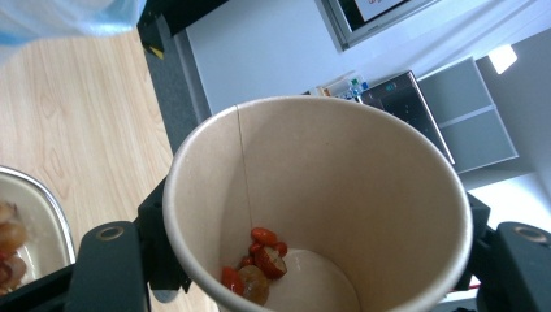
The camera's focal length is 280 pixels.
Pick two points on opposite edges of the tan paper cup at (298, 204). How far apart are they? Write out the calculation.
True span ≈ 7.3 cm
Opposite edges: (164, 204), (468, 204)
Apparent span = 468 − 164 = 304 px
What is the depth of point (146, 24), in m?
1.524
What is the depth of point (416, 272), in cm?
7.6
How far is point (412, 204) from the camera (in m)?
0.085
